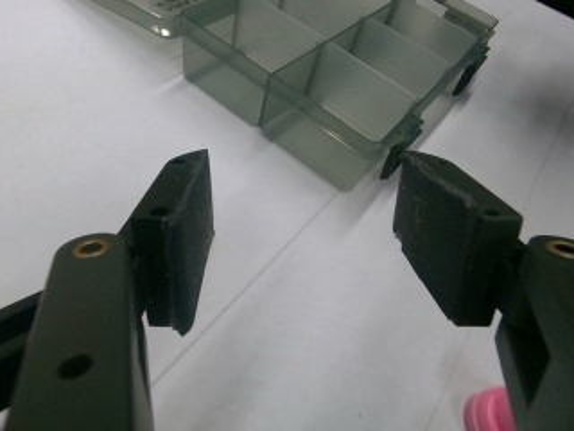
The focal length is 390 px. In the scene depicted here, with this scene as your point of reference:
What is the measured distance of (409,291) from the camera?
18.9cm

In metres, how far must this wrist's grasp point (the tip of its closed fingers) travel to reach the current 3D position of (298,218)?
0.091

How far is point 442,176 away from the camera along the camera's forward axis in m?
0.095

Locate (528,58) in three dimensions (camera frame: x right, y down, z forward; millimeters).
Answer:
(221, -144, 358)

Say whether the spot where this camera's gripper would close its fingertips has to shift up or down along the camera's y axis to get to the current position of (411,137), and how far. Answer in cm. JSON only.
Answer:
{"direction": "up", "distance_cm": 3.6}

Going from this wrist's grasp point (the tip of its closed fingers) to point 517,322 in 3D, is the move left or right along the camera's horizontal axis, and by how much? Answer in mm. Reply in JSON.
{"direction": "right", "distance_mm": 44}

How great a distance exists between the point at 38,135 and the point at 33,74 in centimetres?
4.8

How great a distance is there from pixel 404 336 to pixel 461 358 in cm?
2.8

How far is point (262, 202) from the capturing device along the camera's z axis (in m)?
0.200

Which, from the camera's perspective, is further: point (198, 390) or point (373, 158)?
point (373, 158)

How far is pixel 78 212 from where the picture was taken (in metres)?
0.173

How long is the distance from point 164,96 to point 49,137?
0.066 m

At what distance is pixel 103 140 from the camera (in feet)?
0.653

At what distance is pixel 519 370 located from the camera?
72 millimetres

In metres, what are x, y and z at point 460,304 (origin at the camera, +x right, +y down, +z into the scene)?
(0.039, 0.020, 0.087)

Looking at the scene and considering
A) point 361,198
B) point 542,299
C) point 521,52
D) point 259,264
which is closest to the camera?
point 542,299

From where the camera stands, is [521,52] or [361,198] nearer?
[361,198]

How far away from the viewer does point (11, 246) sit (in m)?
0.158

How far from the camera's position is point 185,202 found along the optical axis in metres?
0.084

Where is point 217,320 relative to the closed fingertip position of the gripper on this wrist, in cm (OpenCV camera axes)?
(-3.1, 4.8, 5.2)

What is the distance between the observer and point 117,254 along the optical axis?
7.2 cm

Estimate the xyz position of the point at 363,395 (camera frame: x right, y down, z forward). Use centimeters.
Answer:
(3.0, 7.2, 15.6)

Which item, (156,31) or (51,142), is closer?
(51,142)

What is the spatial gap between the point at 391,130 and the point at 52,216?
0.160 metres

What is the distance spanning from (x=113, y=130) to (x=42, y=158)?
37mm

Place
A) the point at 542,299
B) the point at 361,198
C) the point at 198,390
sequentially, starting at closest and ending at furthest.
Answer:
1. the point at 542,299
2. the point at 198,390
3. the point at 361,198

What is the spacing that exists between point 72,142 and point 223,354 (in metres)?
0.130
